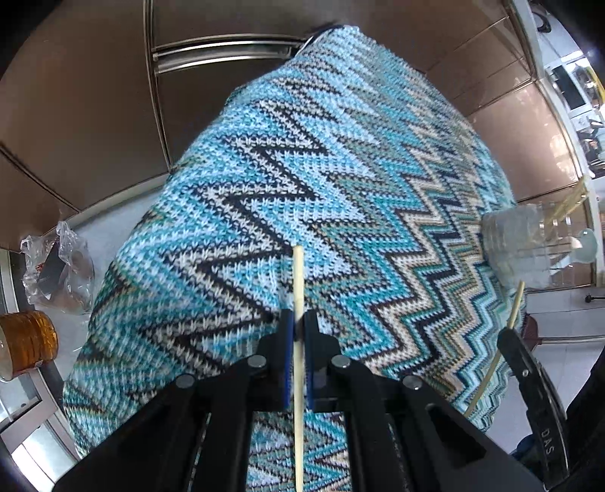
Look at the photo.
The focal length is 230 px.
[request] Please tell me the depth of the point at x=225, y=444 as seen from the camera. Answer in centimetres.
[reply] 4.2
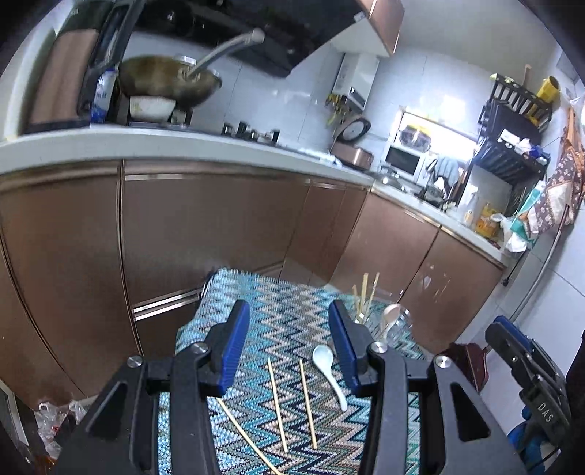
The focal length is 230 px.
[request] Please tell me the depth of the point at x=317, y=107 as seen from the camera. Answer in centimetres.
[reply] 132.9
